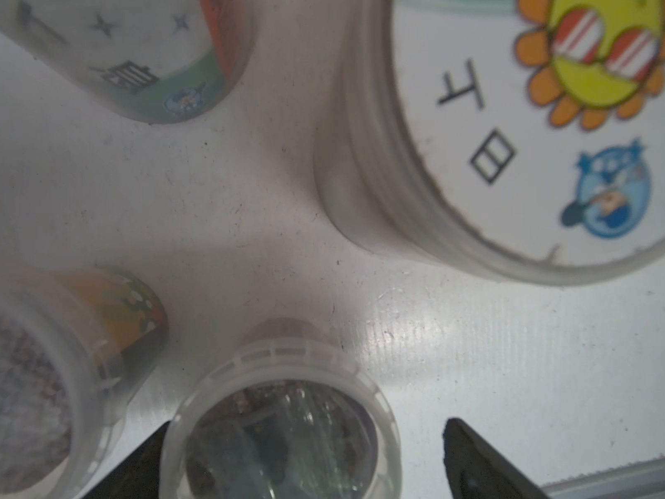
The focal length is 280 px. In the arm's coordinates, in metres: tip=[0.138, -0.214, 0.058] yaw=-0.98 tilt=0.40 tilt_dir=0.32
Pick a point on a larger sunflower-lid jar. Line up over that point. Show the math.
Larger sunflower-lid jar: at (523, 129)
Where the gripper would land: (301, 426)
Offset right in the picture ≈ 0.033 m
Offset up in the picture ≈ 0.076 m
Picture right, in the arm's axes = (cos(yaw), sin(yaw)) = (cos(-0.98), sin(-0.98)) = (0.557, -0.830)
Picture up, in the arm's axes = (-sin(yaw), cos(yaw)) = (0.830, 0.557)
Move = offset right × picture right + offset up × picture up = 0.033 × (0.557, -0.830) + 0.076 × (0.830, 0.557) = (0.081, 0.015) m
Goal = tip + move = (0.138, -0.214) + (0.081, 0.015) = (0.219, -0.199) m
Length of the move = √(0.081² + 0.015²) = 0.082 m
Lined up to begin with (within 0.02 m)? 0.082 ≥ 0.02, so no
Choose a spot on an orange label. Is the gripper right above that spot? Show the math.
Orange label: at (112, 310)
Where the gripper would land: (301, 426)
Offset right in the picture ≈ -0.061 m
Offset up in the picture ≈ 0.038 m
Picture right, in the arm's axes = (cos(yaw), sin(yaw)) = (cos(-0.98), sin(-0.98)) = (0.557, -0.830)
Picture up, in the arm's axes = (-sin(yaw), cos(yaw)) = (0.830, 0.557)
Move = offset right × picture right + offset up × picture up = -0.061 × (0.557, -0.830) + 0.038 × (0.830, 0.557) = (-0.002, 0.072) m
Goal = tip + move = (0.138, -0.214) + (-0.002, 0.072) = (0.136, -0.142) m
Length of the move = √((-0.002)² + 0.072²) = 0.072 m
Lined up (within 0.02 m)? 0.072 ≥ 0.02, so no
